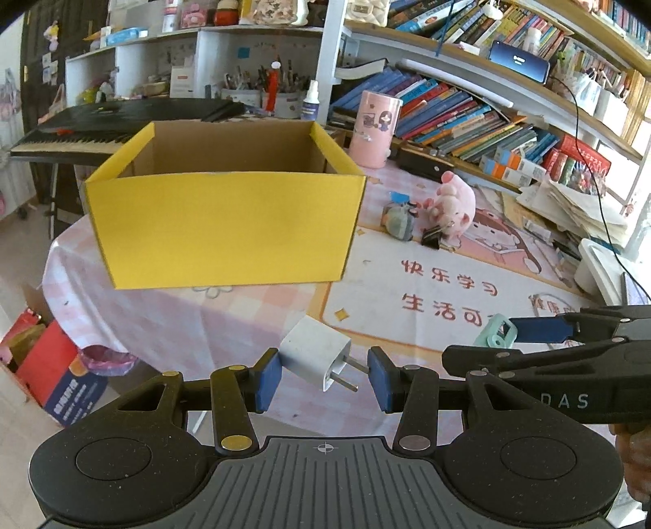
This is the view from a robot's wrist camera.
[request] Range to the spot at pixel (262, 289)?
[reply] 11.1 inches
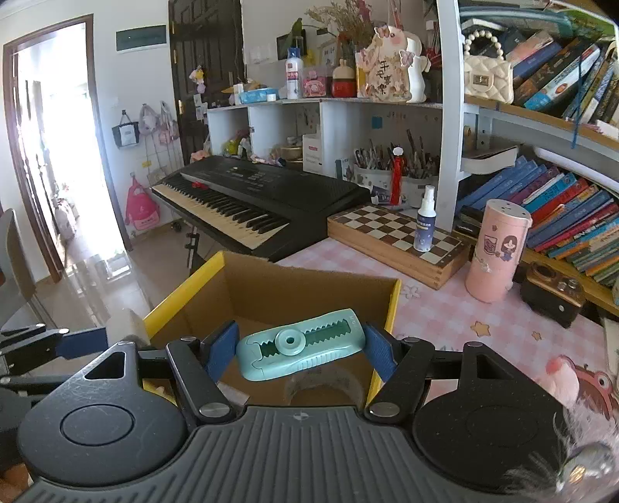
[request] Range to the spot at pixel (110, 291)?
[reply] 68.6 inches
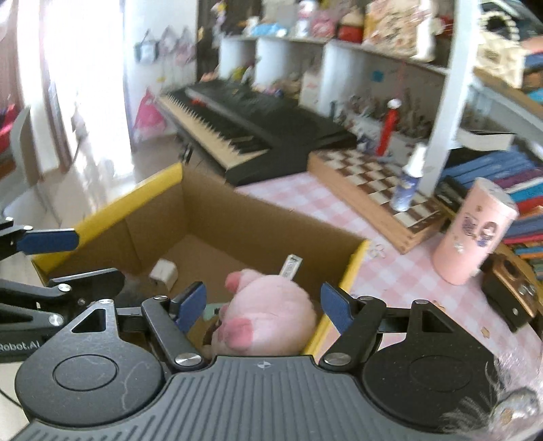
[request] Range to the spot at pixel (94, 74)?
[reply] 66.3 inches
